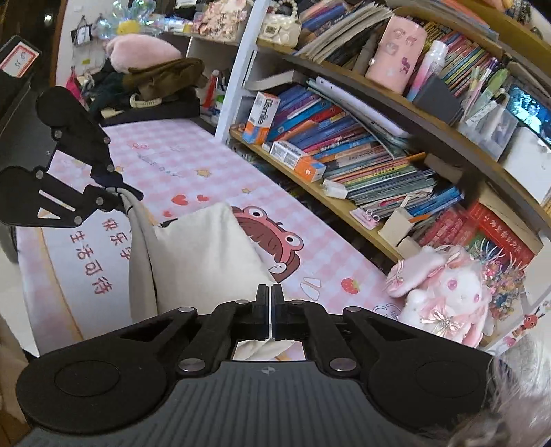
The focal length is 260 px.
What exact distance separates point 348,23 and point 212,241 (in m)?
0.49

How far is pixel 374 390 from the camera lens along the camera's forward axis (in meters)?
0.04

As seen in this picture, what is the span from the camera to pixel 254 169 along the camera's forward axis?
662 mm

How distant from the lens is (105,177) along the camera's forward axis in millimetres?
194

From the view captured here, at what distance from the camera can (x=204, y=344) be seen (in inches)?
2.54

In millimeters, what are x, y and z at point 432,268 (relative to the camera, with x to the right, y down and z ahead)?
(290, 70, 382)

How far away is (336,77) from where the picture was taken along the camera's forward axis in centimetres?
52.8

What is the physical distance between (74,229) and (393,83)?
2.044 ft

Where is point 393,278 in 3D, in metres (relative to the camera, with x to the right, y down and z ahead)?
(0.243, 0.095, 0.449)

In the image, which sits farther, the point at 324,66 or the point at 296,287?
the point at 324,66

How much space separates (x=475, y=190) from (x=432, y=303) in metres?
0.28

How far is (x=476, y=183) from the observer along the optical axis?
434 mm

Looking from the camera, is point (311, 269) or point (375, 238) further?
point (375, 238)

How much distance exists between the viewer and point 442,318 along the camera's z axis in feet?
1.15

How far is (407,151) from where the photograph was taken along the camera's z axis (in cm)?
50.0

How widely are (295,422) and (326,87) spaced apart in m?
0.54

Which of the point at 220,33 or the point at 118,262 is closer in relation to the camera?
the point at 118,262

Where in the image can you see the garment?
(207, 254)
